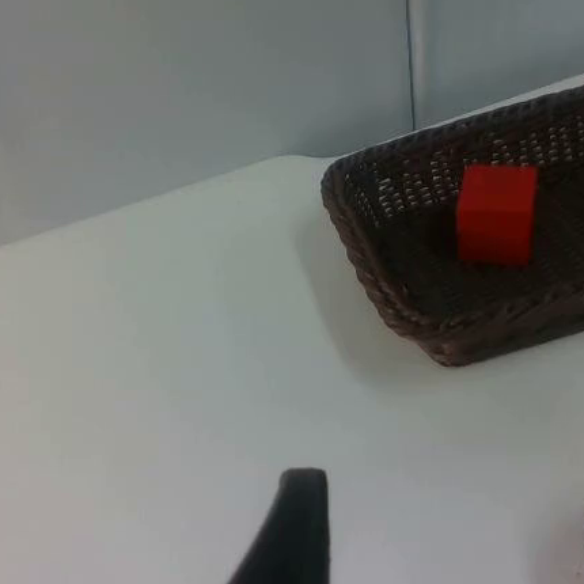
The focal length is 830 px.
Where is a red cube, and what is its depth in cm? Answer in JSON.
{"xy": [496, 212], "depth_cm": 55.3}
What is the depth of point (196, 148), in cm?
71.0
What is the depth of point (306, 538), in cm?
9.3
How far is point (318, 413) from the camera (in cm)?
54.9
